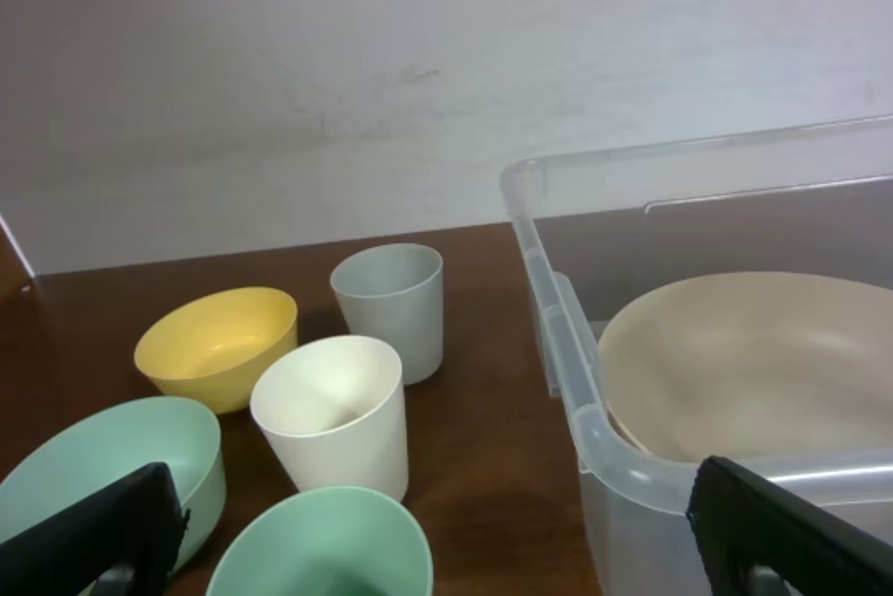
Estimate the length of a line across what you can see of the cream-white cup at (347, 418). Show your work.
True size ≈ 7.0 cm
Edges: (257, 423), (404, 416)
Size in pixels = √((404 - 257)² + (423 - 416)²) = 147 px
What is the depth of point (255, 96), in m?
0.558
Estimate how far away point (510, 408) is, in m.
0.354
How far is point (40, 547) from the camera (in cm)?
6.5
